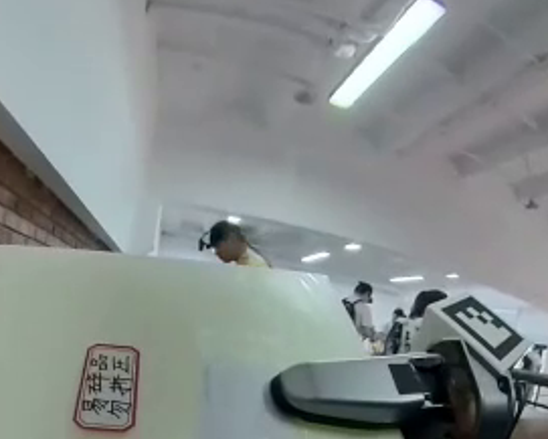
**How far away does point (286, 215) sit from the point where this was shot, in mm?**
3601

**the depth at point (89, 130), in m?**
1.069

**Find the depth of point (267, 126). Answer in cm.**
368.8

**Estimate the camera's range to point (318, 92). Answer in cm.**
282.8

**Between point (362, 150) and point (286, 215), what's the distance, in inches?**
52.9

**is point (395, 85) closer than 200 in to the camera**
yep

